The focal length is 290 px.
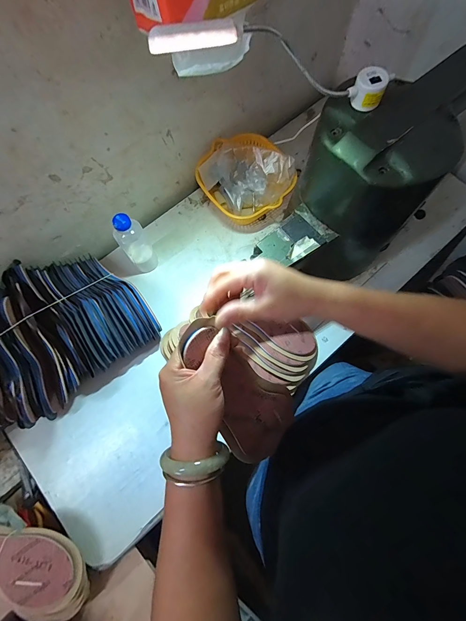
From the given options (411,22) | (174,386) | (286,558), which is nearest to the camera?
(174,386)

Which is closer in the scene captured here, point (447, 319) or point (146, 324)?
point (447, 319)

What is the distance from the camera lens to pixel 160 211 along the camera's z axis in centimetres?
74.7

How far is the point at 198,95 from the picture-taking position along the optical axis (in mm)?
566

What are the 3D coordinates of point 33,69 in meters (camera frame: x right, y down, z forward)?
(-0.259, -0.314, 0.383)

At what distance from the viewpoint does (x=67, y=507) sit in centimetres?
55.9

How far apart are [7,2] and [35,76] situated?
0.236 feet

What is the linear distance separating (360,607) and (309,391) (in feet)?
1.190

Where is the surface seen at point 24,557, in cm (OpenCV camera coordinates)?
(-34.2, 40.5, 48.2)

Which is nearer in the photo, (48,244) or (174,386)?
(174,386)

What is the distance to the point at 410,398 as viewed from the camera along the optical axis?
46.6cm

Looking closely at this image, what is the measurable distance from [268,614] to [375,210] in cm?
53.8

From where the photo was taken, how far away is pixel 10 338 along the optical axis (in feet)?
1.731

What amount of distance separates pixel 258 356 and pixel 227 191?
1.257ft

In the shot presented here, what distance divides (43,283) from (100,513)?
453 millimetres

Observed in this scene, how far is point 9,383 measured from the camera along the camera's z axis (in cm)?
52.5

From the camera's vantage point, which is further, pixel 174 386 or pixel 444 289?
pixel 444 289

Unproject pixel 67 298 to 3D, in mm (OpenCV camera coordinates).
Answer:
(-319, -24, 569)

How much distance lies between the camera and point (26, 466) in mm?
589

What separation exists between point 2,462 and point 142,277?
0.476 meters

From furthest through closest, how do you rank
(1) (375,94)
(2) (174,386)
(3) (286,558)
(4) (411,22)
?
(4) (411,22) → (1) (375,94) → (3) (286,558) → (2) (174,386)

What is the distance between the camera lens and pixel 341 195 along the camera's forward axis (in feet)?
1.545

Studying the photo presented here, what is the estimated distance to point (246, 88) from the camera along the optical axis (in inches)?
25.77
